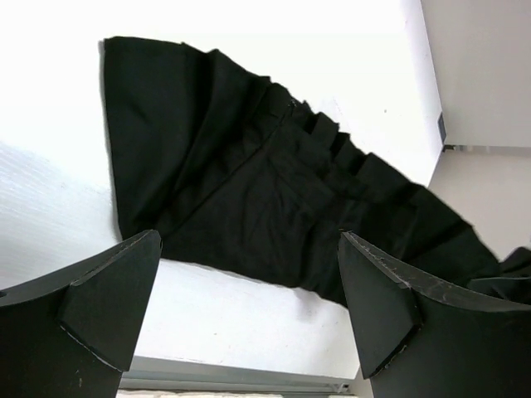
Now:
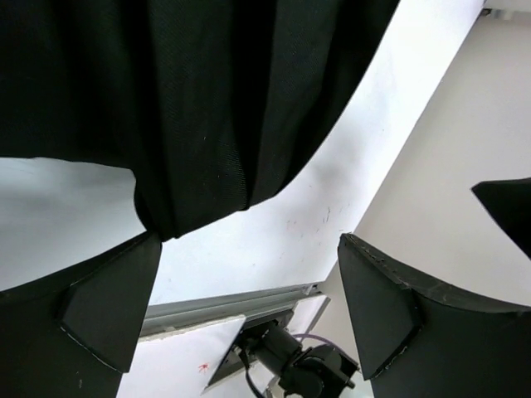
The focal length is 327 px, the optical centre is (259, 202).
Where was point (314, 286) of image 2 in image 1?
[346, 386]
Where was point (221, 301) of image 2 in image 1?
[262, 376]
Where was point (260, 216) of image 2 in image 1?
[288, 305]
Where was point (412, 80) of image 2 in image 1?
hidden
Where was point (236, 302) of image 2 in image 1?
[274, 380]
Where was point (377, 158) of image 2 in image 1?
hidden
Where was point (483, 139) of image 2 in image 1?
hidden
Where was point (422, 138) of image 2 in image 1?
hidden
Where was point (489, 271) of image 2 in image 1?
hidden
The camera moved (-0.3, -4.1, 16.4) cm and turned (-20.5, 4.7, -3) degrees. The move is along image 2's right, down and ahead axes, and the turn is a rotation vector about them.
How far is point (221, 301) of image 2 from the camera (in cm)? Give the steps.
Match in image 1: (262, 376)
Lens distortion: small
With the camera's turn undone = (262, 376) rotated by (20.5, -4.7, 3) degrees = (231, 245)
Shift in y = 245 - 301 = -56 px
Pixels from centre = 245 - 202 = 43 px
Depth = (focal length · move down - pixels from centre · move ahead) / shift = (327 · (-4.1) - 43 · 16.4) / (-56) = (-1340.7 - 705.2) / (-56) = -2045.9 / (-56) = 36.5 cm
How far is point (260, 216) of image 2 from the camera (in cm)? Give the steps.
Match in image 1: (288, 305)
Lens distortion: small
With the camera's turn undone = (288, 305) rotated by (20.5, -4.7, 3) degrees = (258, 185)
Shift in y = 185 - 216 = -31 px
Pixels from centre = 185 - 202 = -17 px
Depth = (focal length · move down - pixels from centre · move ahead) / shift = (327 · (-4.1) - (-17) · 16.4) / (-31) = (-1340.7 - (-278.8)) / (-31) = -1061.9 / (-31) = 34.3 cm
